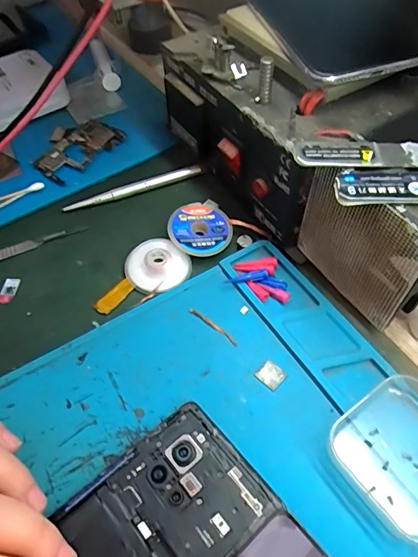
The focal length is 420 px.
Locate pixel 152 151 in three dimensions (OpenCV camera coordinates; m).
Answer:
(-0.049, -0.110, 0.367)

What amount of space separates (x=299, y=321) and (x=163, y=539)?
13.7 centimetres

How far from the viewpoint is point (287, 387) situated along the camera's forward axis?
24.0 centimetres

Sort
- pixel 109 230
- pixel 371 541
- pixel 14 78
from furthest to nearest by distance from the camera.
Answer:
1. pixel 14 78
2. pixel 109 230
3. pixel 371 541

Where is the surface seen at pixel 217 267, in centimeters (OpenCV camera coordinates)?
(0.6, -0.7, 29.0)

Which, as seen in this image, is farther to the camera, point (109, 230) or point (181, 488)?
point (109, 230)

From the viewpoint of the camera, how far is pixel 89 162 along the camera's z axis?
1.176 feet

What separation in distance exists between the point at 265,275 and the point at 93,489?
158mm

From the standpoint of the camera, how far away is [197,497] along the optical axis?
20.3cm

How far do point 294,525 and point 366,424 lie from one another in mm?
63

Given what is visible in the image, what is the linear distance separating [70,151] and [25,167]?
0.04 meters

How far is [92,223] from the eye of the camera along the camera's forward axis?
0.33 m

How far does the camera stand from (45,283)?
291 millimetres

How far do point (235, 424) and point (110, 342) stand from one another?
9.2 centimetres

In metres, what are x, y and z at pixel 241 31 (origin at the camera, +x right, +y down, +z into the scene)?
(0.021, -0.163, 0.278)

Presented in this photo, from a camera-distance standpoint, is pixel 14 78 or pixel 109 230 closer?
pixel 109 230

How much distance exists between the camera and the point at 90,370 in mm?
252

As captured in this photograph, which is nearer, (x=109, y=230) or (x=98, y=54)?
(x=109, y=230)

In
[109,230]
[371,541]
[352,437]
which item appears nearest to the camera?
[371,541]

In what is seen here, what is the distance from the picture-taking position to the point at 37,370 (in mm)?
254

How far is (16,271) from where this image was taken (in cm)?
29.9

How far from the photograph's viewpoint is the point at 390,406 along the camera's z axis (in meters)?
0.23

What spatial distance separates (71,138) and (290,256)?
0.23 meters
